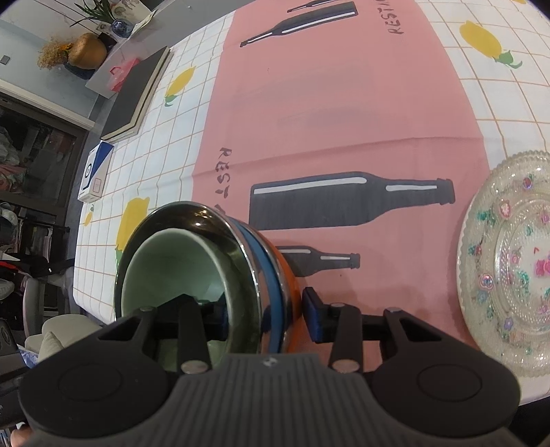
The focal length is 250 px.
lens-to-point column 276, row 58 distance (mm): 273
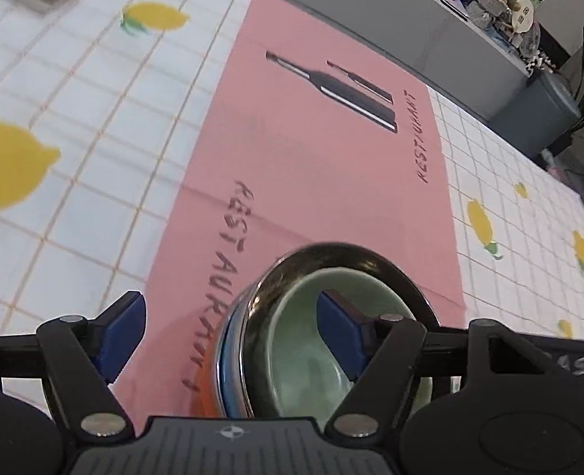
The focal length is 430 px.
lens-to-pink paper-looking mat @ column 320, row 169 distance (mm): 398
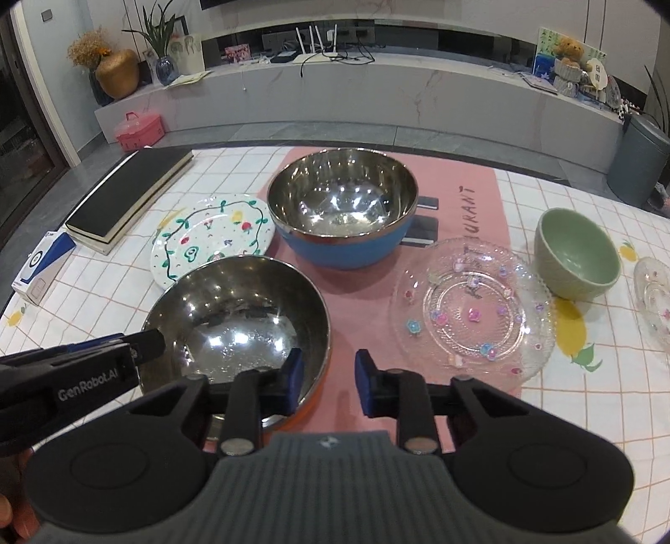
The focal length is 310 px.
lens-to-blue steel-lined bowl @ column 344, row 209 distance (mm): 292
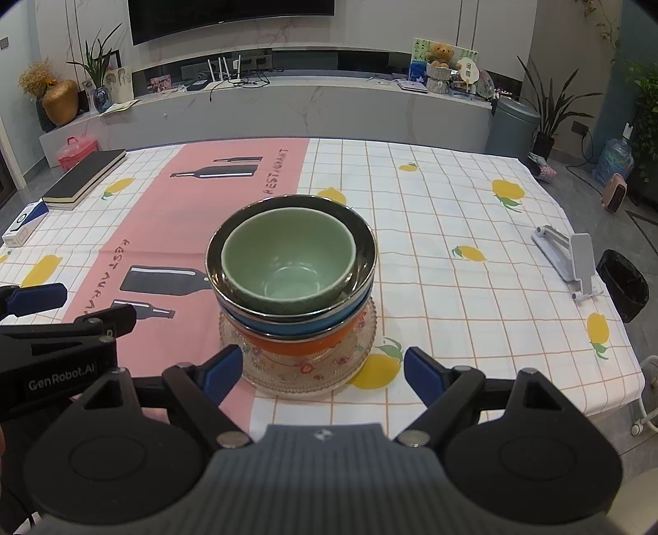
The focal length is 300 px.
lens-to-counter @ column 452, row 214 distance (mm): 463
